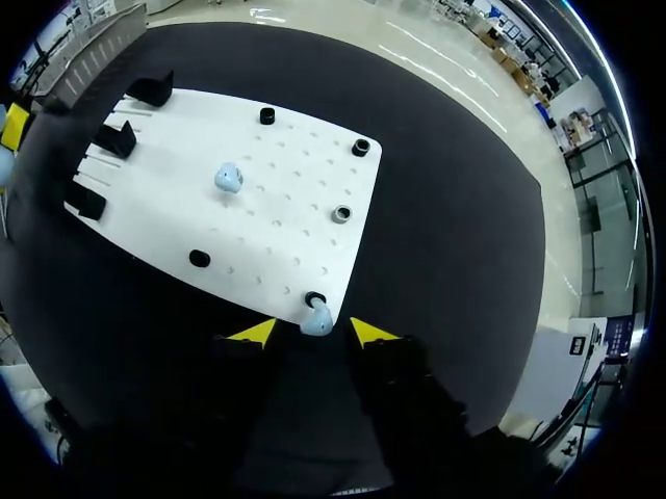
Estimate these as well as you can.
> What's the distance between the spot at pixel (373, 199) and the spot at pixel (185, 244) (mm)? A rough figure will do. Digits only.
146
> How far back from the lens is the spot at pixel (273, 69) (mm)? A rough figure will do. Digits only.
177
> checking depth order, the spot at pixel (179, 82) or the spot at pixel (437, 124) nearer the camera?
spot at pixel (179, 82)
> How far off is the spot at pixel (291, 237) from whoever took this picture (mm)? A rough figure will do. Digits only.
149
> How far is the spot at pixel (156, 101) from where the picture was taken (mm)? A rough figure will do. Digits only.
128
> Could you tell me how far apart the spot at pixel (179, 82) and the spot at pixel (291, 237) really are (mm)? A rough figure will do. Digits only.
217
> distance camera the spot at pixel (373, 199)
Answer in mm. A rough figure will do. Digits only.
172
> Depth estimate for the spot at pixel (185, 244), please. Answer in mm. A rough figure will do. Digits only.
132
